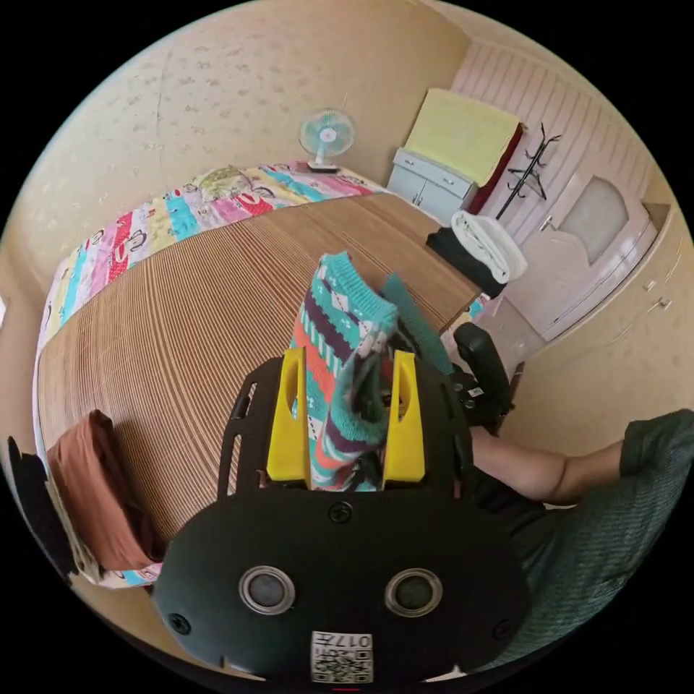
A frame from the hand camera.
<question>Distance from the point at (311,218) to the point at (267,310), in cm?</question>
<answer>59.6 cm.</answer>
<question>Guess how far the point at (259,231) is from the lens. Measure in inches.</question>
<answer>28.5 in.</answer>
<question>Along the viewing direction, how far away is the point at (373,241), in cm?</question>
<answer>83.1 cm.</answer>
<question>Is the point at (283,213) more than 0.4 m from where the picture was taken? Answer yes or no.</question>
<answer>Yes.</answer>
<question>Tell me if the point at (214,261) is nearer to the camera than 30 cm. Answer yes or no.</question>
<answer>No.</answer>
